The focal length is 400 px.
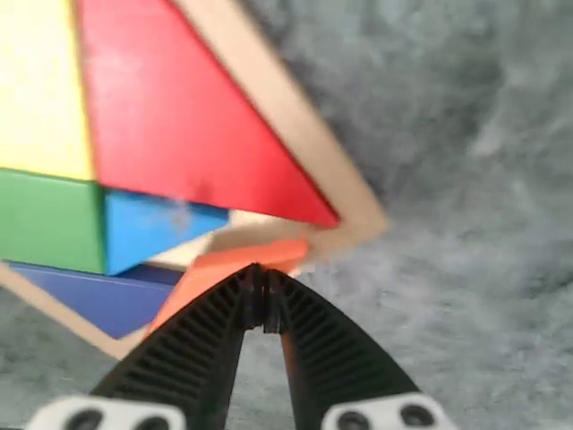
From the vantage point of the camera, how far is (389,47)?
3.96 inches

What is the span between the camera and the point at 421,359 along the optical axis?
17.3 centimetres

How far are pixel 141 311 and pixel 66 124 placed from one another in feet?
0.236

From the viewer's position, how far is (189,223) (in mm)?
123

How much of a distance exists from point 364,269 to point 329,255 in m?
0.019

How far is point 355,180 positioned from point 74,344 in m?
0.140

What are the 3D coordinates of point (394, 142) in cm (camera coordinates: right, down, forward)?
(2.8, -2.1, 11.6)

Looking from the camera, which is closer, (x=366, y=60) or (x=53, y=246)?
(x=366, y=60)

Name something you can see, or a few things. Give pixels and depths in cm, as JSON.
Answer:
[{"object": "red triangle", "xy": [171, 117], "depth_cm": 10.4}]

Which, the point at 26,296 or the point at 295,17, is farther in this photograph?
the point at 26,296

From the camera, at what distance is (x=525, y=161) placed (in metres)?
0.119

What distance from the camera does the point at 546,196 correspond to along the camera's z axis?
0.415ft

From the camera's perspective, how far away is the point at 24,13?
89 millimetres

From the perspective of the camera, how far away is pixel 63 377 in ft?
0.609

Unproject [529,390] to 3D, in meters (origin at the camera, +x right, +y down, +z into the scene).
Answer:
(0.107, 0.080, 0.185)

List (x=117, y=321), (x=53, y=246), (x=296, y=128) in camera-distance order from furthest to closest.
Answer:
1. (x=117, y=321)
2. (x=53, y=246)
3. (x=296, y=128)

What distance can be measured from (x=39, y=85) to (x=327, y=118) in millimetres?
72

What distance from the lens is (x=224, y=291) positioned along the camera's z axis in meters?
0.114
